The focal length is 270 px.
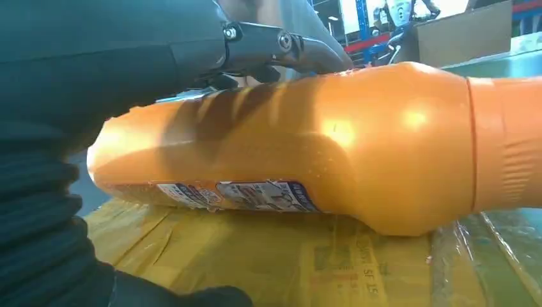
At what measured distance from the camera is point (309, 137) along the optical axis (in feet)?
0.349

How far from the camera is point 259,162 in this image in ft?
0.391

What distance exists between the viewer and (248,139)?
121 millimetres

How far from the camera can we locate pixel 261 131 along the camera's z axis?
4.63 inches

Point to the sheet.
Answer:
(255, 263)

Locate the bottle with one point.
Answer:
(320, 147)

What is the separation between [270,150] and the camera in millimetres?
116
